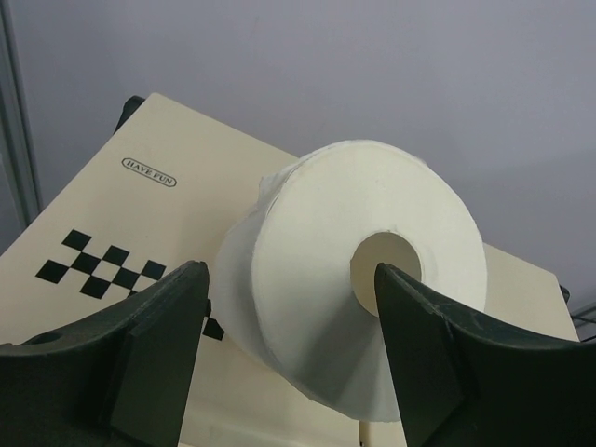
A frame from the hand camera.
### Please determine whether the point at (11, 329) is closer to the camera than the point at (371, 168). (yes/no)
No

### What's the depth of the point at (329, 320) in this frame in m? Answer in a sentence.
By my estimate, the point at (329, 320) is 0.138 m from the camera.

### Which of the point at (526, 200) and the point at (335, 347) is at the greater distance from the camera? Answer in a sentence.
For the point at (526, 200) versus the point at (335, 347), the deeper object is the point at (526, 200).

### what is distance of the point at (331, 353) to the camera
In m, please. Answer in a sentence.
In camera coordinates, the point at (331, 353) has a depth of 0.138 m.

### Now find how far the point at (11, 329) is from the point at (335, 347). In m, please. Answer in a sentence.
The Euclidean distance from the point at (335, 347) to the point at (11, 329) measures 0.163 m.

